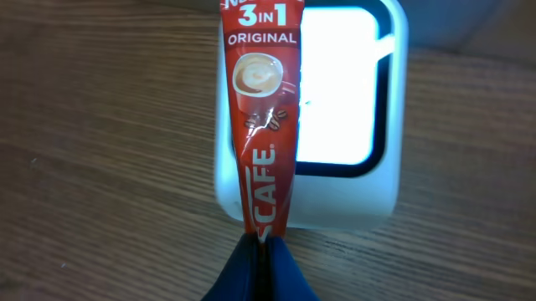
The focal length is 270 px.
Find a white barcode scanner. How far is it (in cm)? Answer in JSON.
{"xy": [354, 29], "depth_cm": 13.2}
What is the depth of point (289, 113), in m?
0.086
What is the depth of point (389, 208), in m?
0.132
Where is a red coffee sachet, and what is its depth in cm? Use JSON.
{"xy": [261, 21], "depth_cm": 8.5}
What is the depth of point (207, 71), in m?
0.227
